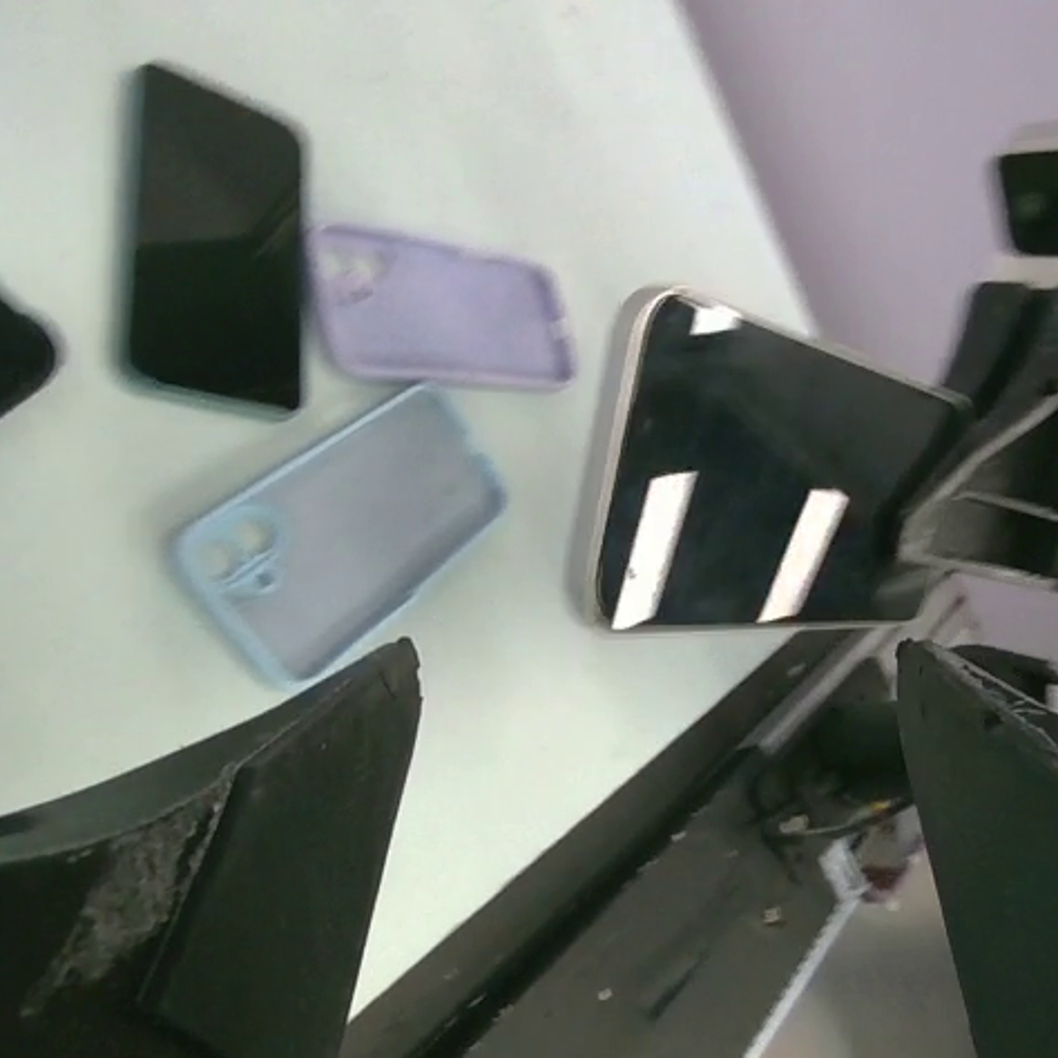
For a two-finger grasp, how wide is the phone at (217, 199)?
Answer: It's about 6.7 centimeters across.
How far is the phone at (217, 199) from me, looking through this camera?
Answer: 35.5 centimeters from the camera.
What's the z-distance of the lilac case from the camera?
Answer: Its depth is about 42.4 centimeters.
